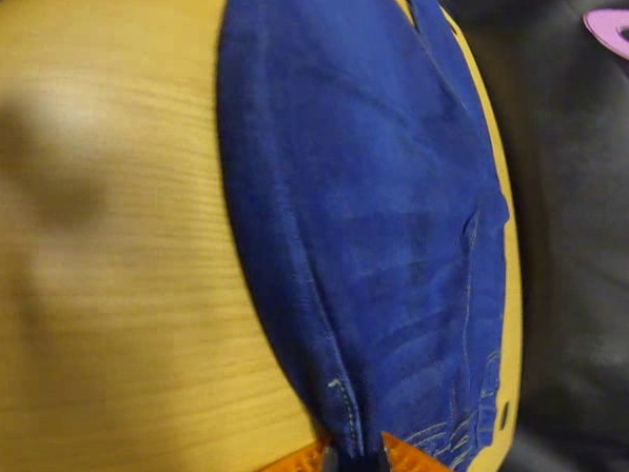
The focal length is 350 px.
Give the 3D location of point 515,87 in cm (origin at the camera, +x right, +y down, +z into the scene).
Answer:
(43.2, -41.0, 60.0)

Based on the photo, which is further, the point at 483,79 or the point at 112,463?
the point at 483,79

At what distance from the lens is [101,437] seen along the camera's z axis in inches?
2.25

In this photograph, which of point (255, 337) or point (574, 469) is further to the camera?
point (574, 469)

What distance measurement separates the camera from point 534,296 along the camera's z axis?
534mm

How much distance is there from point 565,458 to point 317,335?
2.444ft

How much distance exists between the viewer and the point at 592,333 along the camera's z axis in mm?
435

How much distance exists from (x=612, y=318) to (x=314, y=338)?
0.623 m

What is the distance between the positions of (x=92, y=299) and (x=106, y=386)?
24mm

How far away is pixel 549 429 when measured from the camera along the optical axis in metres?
0.446

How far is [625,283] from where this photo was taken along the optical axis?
16.03 inches

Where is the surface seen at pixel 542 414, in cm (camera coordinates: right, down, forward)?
(45.6, 38.4, 46.7)

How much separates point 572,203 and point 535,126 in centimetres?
20.4

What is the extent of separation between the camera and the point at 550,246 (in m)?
0.528

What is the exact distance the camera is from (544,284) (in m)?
0.524

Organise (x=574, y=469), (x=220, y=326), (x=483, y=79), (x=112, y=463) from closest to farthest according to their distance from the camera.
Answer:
(x=112, y=463), (x=220, y=326), (x=574, y=469), (x=483, y=79)

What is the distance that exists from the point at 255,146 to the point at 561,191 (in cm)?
64.7

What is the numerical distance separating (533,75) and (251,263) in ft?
2.662

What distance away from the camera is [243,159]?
10.3 centimetres

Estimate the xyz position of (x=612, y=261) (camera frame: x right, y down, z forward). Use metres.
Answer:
(0.532, 0.020, 0.432)

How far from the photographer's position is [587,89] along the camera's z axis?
0.473 meters

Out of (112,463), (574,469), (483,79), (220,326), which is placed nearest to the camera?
(112,463)

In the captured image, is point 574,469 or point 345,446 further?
point 574,469
